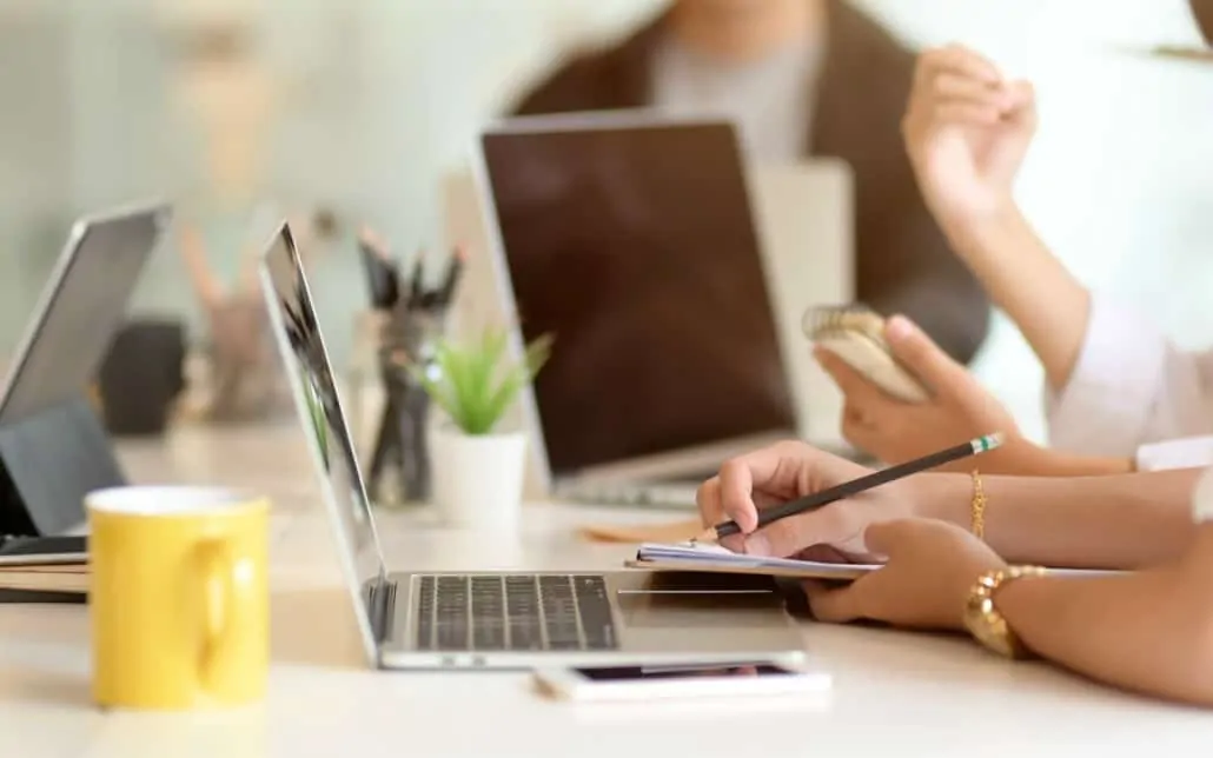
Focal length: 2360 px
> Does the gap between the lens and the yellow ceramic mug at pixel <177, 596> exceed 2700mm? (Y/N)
N
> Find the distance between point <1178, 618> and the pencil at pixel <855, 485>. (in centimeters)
22.8cm
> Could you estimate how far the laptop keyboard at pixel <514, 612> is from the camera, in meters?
1.225m
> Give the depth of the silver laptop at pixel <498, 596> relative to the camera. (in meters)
1.266m
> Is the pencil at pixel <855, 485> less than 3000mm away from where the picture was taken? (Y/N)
Y
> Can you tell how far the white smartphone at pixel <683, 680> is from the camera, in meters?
1.121m
